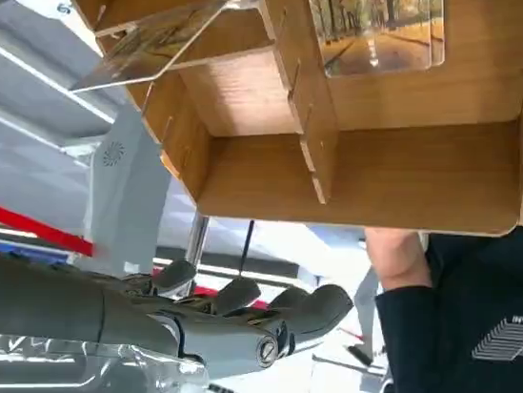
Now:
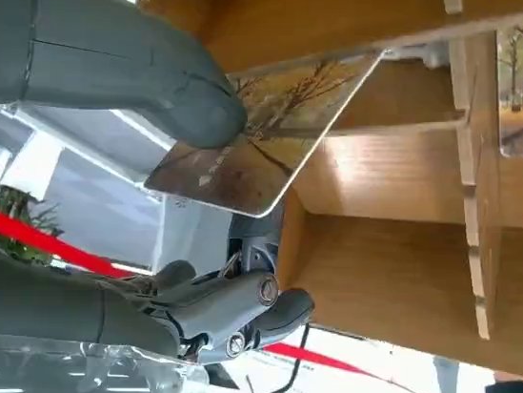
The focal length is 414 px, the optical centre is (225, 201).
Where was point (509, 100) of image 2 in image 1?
[323, 37]
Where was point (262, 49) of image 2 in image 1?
[153, 5]
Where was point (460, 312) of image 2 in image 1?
[313, 191]
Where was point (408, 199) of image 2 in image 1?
[278, 117]
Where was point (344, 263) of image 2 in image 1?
[238, 171]
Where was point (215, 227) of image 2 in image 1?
[149, 182]
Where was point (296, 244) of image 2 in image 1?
[203, 161]
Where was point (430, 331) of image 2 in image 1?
[294, 207]
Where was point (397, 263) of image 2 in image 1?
[274, 165]
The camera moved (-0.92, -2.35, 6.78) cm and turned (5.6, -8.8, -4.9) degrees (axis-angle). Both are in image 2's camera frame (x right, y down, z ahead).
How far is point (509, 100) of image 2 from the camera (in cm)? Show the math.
In image 1: (323, 37)
Lens distortion: small
Corrected for the turn = (323, 37) rotated by (-5.6, 8.8, 4.9) degrees = (401, 87)
Disparity in x = 401 - 509 = -108 px
Pixels from centre = 401 - 225 = 176 px
Depth = (focal length * move right - pixels from centre * move ahead) / disparity = (414 * (-0.92) - 176 * 6.78) / (-108) = (-380.88 - 1193.28) / (-108) = -1574.16 / (-108) = 14.6 cm
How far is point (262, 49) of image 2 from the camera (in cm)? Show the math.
In image 1: (153, 5)
Lens distortion: small
Corrected for the turn = (153, 5) rotated by (-5.6, 8.8, 4.9) degrees = (233, 52)
Disparity in x = 233 - 262 = -29 px
Pixels from centre = 233 - 225 = 8 px
Depth = (focal length * move right - pixels from centre * move ahead) / disparity = (414 * (-0.92) - 8 * 6.78) / (-29) = (-380.88 - 54.24) / (-29) = -435.12 / (-29) = 15.0 cm
